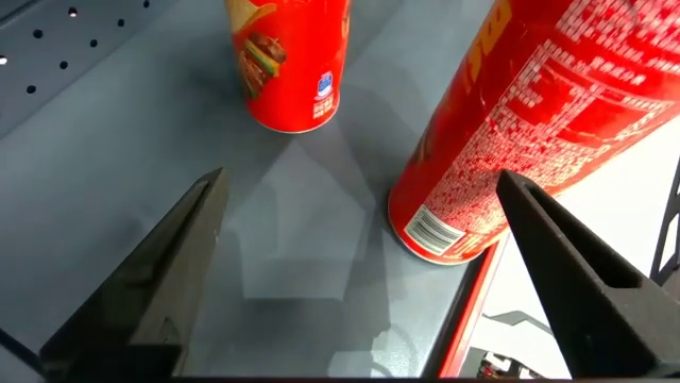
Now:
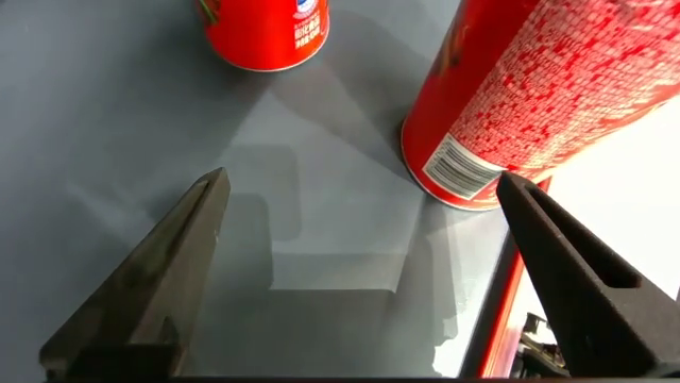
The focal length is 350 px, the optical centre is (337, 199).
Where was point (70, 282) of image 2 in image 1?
hidden
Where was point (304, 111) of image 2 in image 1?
[315, 169]
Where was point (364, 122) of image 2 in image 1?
[362, 184]
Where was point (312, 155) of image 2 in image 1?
[318, 206]
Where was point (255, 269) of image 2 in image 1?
[263, 293]
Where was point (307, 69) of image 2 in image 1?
[321, 136]
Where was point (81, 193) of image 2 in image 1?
[133, 218]
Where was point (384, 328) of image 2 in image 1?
[360, 351]
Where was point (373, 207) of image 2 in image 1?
[361, 253]
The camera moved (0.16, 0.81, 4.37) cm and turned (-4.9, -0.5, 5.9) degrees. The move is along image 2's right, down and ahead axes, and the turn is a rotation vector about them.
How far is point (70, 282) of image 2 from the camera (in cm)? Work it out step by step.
Same point in image 1: hidden, so can't triangulate
Estimated depth ≈ 14.5 cm
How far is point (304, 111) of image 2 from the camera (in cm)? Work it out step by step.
Same point in image 1: (315, 169)
Lens distortion: small
Corrected for the turn = (315, 169) rotated by (4.9, 0.5, -5.9) degrees = (313, 141)
Parallax in y = 141 - 111 = 30 px
Pixels from centre = 141 - 199 = -58 px
Depth = (focal length * move down - pixels from centre * move ahead) / parallax = (350 * 0.81 - (-58) * 4.37) / 30 = (283.5 - (-253.46)) / 30 = 536.96 / 30 = 17.9 cm
